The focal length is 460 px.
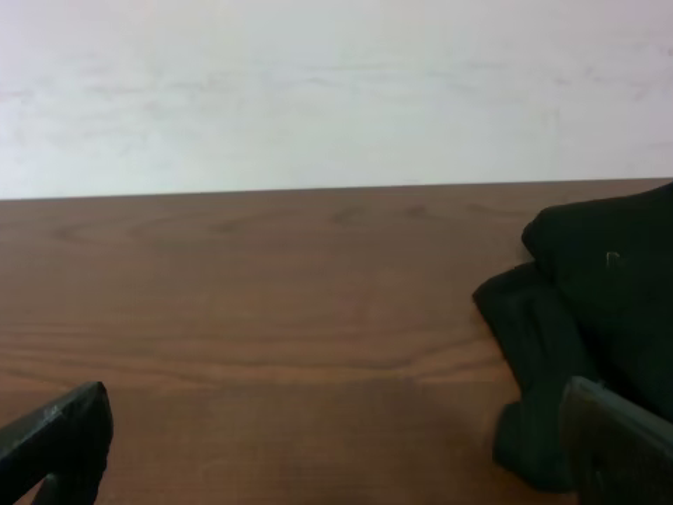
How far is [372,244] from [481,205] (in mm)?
161

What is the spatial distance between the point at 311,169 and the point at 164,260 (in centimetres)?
22.8

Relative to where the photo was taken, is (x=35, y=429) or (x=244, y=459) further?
(x=244, y=459)

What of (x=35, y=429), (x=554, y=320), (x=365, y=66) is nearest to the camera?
(x=35, y=429)

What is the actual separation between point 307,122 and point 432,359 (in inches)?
13.89

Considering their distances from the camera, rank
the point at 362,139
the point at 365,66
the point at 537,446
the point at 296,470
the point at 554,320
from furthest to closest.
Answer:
the point at 362,139 → the point at 365,66 → the point at 554,320 → the point at 296,470 → the point at 537,446

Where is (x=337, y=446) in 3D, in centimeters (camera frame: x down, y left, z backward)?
(11.9, 0.0, -27.9)

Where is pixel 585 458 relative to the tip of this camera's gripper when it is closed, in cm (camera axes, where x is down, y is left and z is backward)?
(0.4, -4.7, 1.1)

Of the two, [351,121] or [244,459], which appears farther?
[351,121]

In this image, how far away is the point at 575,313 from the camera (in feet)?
1.021

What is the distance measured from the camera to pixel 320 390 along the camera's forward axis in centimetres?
31.7

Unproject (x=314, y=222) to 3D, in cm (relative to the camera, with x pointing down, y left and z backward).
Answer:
(-3.5, 2.5, -53.1)

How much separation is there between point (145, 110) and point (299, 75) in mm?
200

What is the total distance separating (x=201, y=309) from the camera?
1.304ft

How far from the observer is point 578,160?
1.938ft

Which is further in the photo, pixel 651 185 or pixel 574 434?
pixel 651 185

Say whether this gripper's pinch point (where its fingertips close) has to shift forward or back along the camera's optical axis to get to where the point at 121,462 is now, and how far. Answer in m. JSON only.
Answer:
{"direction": "forward", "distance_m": 0.178}

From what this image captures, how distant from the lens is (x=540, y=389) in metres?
0.277

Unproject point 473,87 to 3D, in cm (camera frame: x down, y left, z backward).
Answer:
(-19.9, -16.5, -54.7)

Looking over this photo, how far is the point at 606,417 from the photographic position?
3.09 inches

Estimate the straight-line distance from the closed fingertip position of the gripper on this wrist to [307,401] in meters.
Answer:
0.225

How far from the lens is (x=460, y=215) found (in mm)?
531

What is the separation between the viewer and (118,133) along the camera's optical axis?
1.900 feet

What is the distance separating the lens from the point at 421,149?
58.6cm

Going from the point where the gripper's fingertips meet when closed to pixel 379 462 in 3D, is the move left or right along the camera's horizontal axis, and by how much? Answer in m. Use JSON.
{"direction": "right", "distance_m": 0.027}

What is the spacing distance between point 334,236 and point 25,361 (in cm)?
30.1

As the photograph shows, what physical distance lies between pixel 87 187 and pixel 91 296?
263 mm
